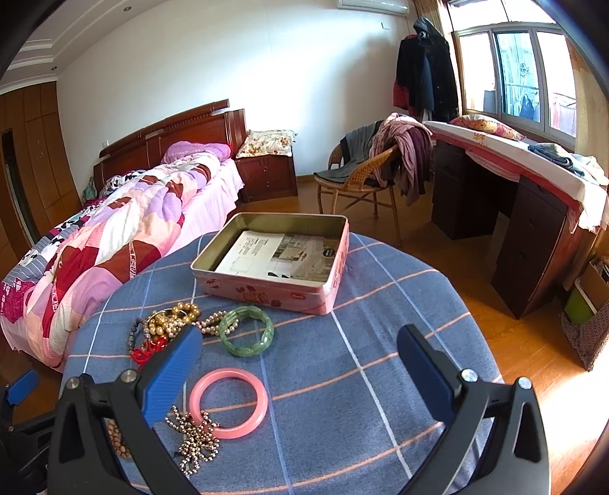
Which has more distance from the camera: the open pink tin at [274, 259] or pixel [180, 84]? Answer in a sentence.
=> From the camera's viewpoint, the farther of pixel [180, 84] and the open pink tin at [274, 259] is pixel [180, 84].
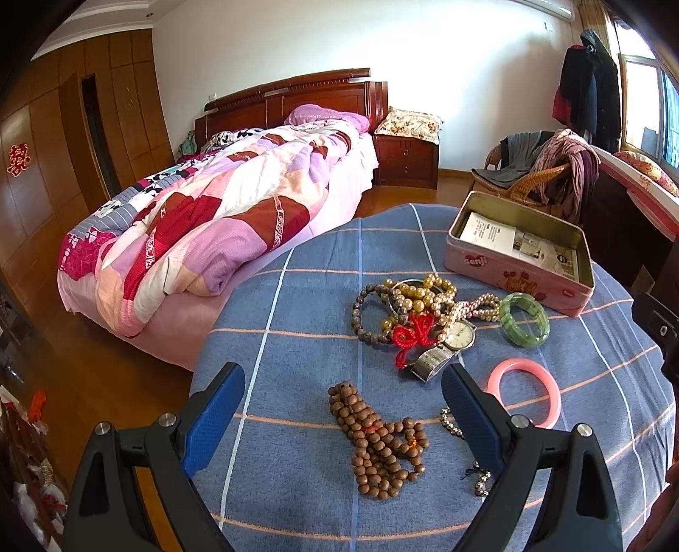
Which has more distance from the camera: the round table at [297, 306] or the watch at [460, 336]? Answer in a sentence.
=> From the camera's viewpoint, the farther of the watch at [460, 336] and the round table at [297, 306] is the round table.
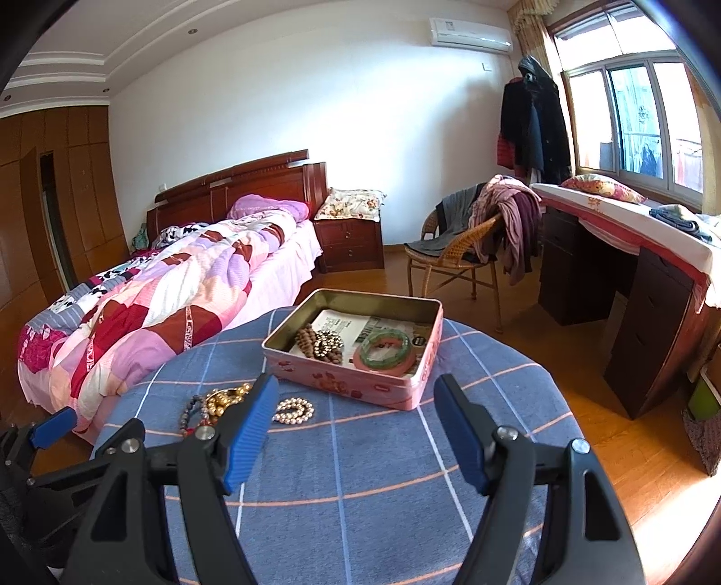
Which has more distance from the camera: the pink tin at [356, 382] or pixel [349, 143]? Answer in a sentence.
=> From the camera's viewpoint, the farther of pixel [349, 143] and the pink tin at [356, 382] is pixel [349, 143].
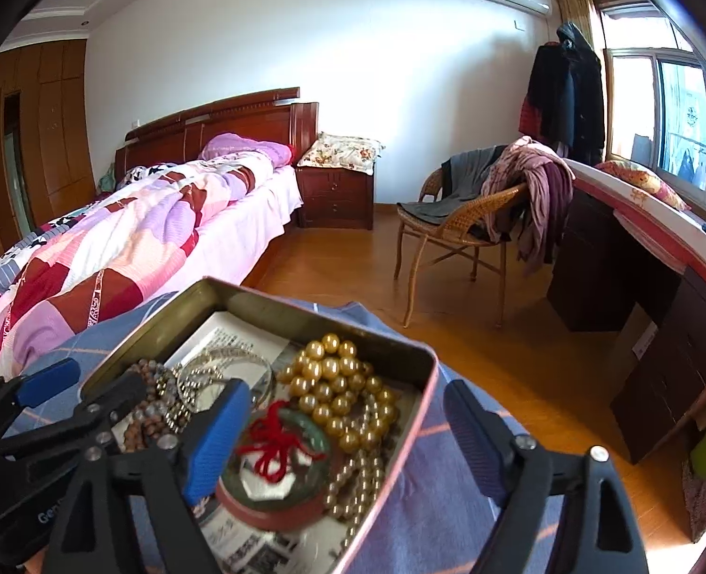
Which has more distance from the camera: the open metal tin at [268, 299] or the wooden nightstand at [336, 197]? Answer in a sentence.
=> From the camera's viewpoint, the farther of the wooden nightstand at [336, 197] and the open metal tin at [268, 299] is the wooden nightstand.
